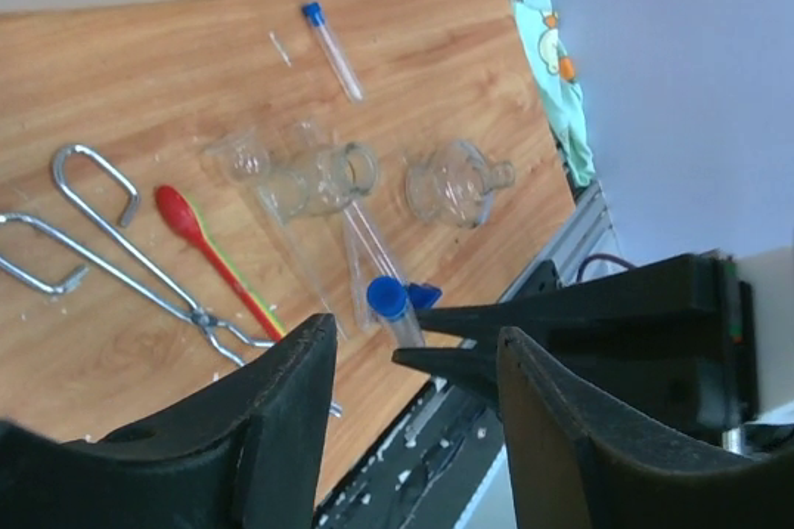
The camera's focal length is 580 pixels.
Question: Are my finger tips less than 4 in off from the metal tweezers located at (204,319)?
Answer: nope

